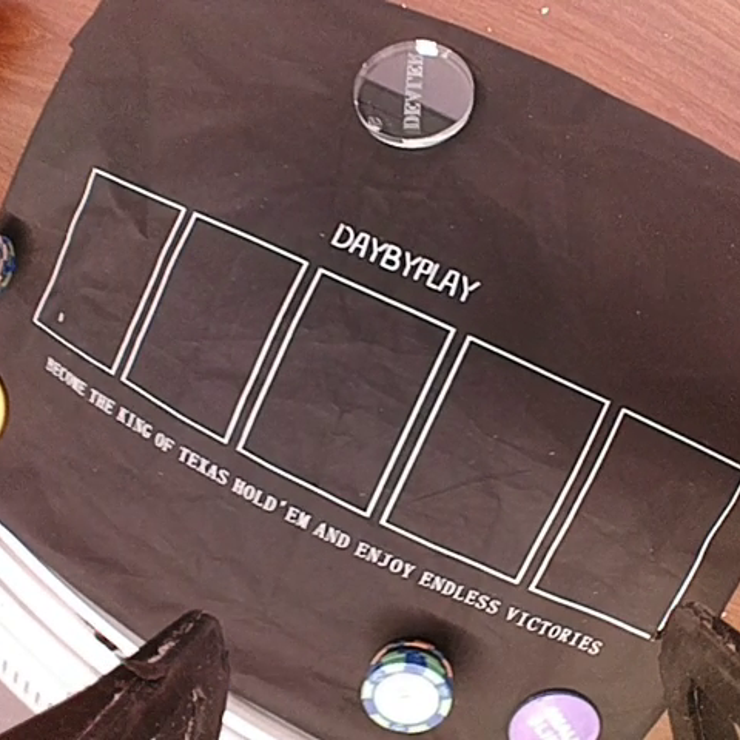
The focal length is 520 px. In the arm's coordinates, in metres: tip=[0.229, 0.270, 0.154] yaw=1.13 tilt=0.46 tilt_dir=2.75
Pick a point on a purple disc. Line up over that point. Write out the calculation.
Purple disc: at (554, 716)
Going straight down, the gripper lands at: (449, 504)
Offset right in the image ~ 0.052 m
Offset up in the image ~ -0.117 m
Image right, in the arm's axes = (cos(yaw), sin(yaw)) = (cos(1.13), sin(1.13)) = (0.427, 0.904)
Image up, in the arm's axes = (-sin(yaw), cos(yaw)) = (-0.904, 0.427)
Move = offset right * image right + offset up * image up = 0.052 * (0.427, 0.904) + (-0.117) * (-0.904, 0.427) = (0.128, -0.003) m
Target = tip + move = (0.229, 0.270) + (0.128, -0.003) = (0.357, 0.267) m
Length of the move = sqrt(0.128**2 + (-0.003)**2) = 0.128 m
Lined up to begin with (within 0.02 m)? 0.128 >= 0.02, so no
